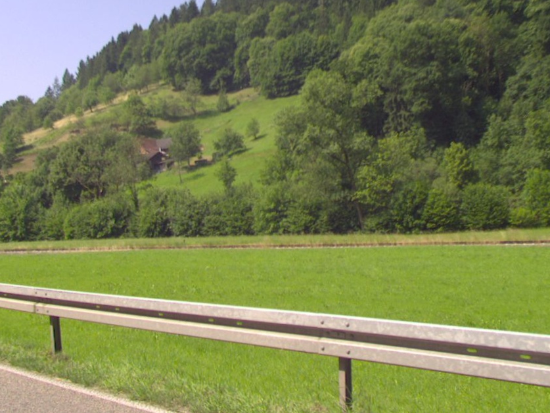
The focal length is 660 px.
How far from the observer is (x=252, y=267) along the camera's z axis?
46.1 metres

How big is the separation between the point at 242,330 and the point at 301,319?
8.78ft

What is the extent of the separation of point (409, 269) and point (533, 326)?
16913 millimetres

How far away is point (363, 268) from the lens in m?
40.1

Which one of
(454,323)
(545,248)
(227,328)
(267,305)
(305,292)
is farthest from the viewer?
(545,248)

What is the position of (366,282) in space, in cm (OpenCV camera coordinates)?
(458, 377, 3418)

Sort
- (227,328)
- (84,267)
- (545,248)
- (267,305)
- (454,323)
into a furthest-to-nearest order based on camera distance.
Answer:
(84,267) → (545,248) → (267,305) → (227,328) → (454,323)

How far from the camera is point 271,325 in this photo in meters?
23.9

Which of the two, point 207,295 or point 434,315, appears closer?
point 434,315

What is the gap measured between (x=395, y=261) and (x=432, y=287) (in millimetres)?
12780

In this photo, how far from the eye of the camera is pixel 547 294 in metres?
27.2

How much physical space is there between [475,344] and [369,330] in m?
3.61

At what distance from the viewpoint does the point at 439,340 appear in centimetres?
2044

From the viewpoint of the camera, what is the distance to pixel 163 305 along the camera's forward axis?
1212 inches

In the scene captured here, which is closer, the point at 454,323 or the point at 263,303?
the point at 454,323

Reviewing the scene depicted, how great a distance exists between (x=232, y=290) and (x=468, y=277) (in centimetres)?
1190

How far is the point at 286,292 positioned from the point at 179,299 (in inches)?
208

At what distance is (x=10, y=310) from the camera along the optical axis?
7.75m

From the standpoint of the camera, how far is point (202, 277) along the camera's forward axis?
41.6 metres

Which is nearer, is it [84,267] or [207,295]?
[207,295]

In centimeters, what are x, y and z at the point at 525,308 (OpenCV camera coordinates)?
(876, 350, 2413)

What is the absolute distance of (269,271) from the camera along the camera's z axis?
42.1 metres

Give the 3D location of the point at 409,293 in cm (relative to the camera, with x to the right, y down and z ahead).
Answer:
(584, 374, 2976)
